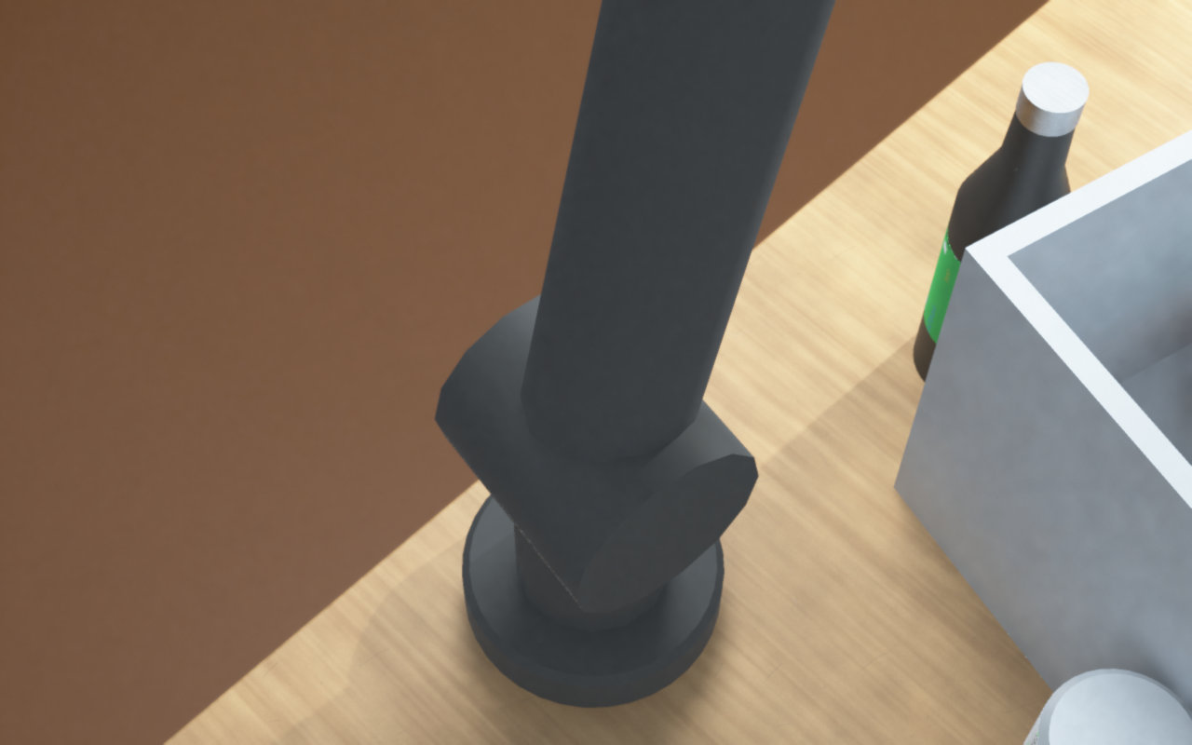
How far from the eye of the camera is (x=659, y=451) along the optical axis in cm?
79.3

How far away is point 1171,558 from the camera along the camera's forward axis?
79.0 centimetres

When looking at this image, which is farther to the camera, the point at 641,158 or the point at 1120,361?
the point at 1120,361

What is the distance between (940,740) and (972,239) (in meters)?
0.249

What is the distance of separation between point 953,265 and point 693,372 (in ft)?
0.821

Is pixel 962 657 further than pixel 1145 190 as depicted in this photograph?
Yes

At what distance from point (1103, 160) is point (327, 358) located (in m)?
1.096

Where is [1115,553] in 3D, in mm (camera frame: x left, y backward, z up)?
(-229, -830, -80)

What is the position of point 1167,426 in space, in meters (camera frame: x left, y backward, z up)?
(-0.313, -1.031, -0.029)

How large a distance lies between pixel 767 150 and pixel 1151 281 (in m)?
0.362

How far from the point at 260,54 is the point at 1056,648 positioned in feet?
5.170

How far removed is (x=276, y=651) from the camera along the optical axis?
0.959 m

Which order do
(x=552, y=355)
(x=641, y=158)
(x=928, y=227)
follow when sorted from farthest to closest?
(x=928, y=227) → (x=552, y=355) → (x=641, y=158)

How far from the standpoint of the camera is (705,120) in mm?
637

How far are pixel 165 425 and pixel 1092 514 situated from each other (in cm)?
134.7

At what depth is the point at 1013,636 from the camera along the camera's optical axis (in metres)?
0.963

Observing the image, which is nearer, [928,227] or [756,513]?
[756,513]

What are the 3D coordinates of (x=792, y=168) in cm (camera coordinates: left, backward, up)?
(-22.9, -218.8, 23.8)

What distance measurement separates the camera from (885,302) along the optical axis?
107.6 cm

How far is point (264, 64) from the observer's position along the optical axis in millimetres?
2263

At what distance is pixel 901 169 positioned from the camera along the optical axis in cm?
112.6

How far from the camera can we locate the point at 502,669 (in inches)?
37.14

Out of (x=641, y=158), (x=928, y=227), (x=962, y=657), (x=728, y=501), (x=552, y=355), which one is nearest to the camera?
(x=641, y=158)
